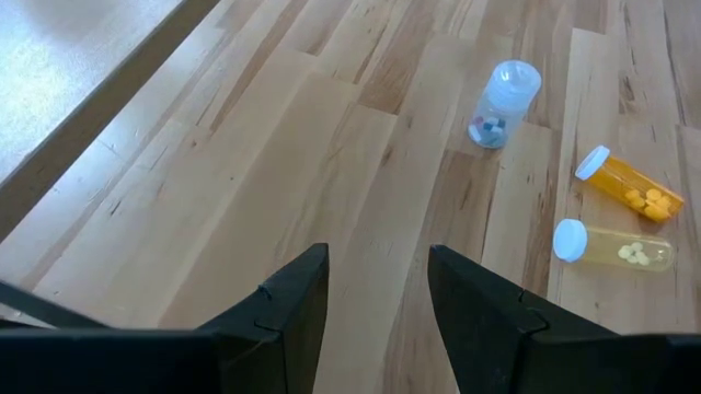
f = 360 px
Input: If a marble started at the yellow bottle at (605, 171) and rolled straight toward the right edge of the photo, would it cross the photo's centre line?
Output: no
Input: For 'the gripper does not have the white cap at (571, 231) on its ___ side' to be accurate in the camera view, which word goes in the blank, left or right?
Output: left
